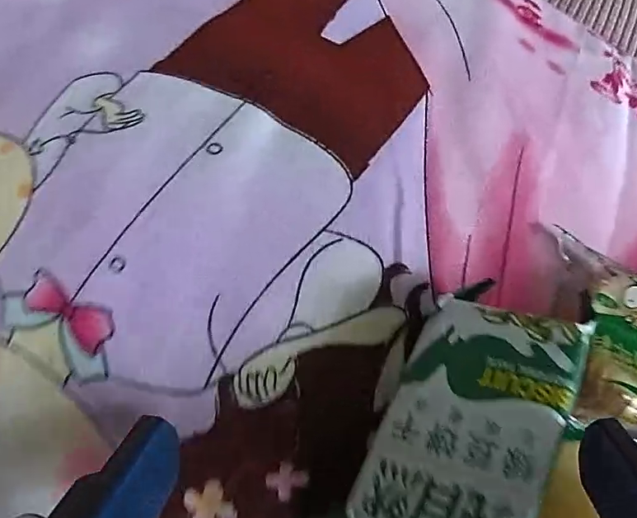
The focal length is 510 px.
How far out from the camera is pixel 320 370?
0.424ft

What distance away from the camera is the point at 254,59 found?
162mm

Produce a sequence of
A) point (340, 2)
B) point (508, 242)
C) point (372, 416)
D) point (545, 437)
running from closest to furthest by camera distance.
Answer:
point (545, 437) → point (372, 416) → point (508, 242) → point (340, 2)

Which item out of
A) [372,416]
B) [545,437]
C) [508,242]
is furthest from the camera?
[508,242]

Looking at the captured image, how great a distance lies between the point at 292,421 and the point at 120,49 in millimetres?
134

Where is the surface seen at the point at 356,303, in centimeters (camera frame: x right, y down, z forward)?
(1.0, 1.2, 13.6)

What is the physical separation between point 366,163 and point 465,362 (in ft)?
0.226

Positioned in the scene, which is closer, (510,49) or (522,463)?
(522,463)

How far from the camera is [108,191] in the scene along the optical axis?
0.133 m

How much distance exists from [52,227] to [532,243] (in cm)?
14.7

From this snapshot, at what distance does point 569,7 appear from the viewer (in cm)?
28.0

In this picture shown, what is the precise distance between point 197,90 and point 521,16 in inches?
6.43

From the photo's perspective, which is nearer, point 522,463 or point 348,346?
point 522,463

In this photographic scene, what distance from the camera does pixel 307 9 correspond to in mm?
179

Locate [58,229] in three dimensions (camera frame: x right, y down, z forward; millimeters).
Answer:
(-72, -9, 126)

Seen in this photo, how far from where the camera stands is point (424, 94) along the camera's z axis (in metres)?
0.170

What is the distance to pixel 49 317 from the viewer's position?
11.7 centimetres

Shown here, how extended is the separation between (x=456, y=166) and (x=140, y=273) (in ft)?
0.336

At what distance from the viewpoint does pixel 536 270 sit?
15.3 cm

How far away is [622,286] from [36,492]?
178 mm

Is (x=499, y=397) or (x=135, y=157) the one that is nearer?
(x=499, y=397)

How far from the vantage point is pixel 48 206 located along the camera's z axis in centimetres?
12.8

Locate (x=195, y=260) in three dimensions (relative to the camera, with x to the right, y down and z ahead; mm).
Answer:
(-32, 0, 131)
